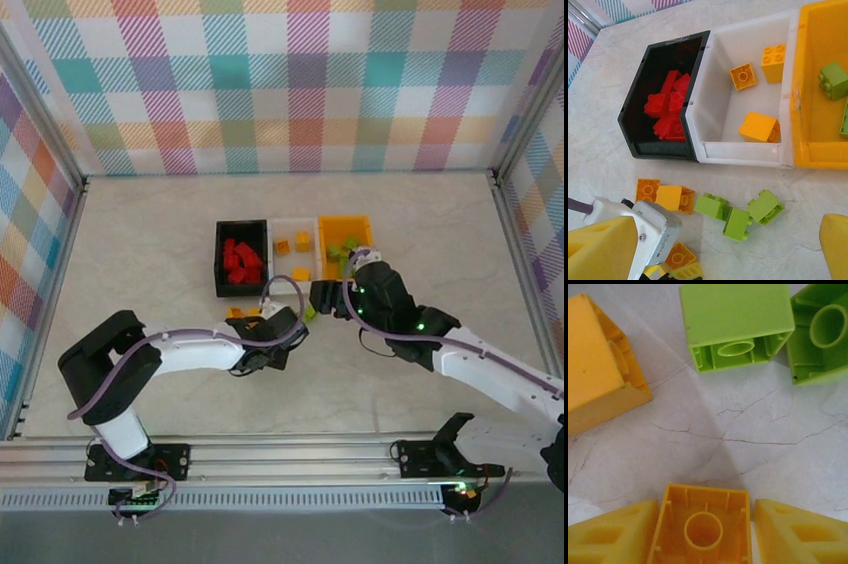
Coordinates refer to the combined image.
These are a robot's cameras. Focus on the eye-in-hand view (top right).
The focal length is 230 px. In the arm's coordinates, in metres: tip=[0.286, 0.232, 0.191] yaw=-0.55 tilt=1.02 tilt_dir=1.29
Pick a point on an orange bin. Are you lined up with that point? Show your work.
Orange bin: pixel (843, 154)
Where the gripper would land if lowered vertically: (797, 250)
Error right in the image ≈ 0.062 m
Error up in the image ≈ 0.078 m
Image right, in the arm's axes = (cos(yaw), sin(yaw)) = (cos(-0.55), sin(-0.55)) = (0.853, -0.523)
Image up, in the arm's axes = (-sin(yaw), cos(yaw)) = (0.523, 0.853)
Move = error right · image right + error up · image up = 0.062 · (0.853, -0.523) + 0.078 · (0.523, 0.853) = (0.094, 0.034) m
New position = tip + move = (0.286, 0.232) + (0.094, 0.034) = (0.380, 0.266) m
Length of the move = √(0.094² + 0.034²) = 0.100 m
Lined up (within 0.02 m)? 0.100 ≥ 0.02, so no
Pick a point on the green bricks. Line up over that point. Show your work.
Green bricks: pixel (738, 211)
Where the gripper would land if lowered vertically: (797, 250)
Error right in the image ≈ -0.051 m
Error up in the image ≈ 0.039 m
Image right, in the arm's axes = (cos(yaw), sin(yaw)) = (cos(-0.55), sin(-0.55)) = (0.853, -0.523)
Image up, in the arm's axes = (-sin(yaw), cos(yaw)) = (0.523, 0.853)
Move = error right · image right + error up · image up = -0.051 · (0.853, -0.523) + 0.039 · (0.523, 0.853) = (-0.023, 0.060) m
New position = tip + move = (0.286, 0.232) + (-0.023, 0.060) = (0.263, 0.292) m
Length of the move = √((-0.023)² + 0.060²) = 0.064 m
Lined up to begin with (within 0.02 m)? 0.064 ≥ 0.02, so no
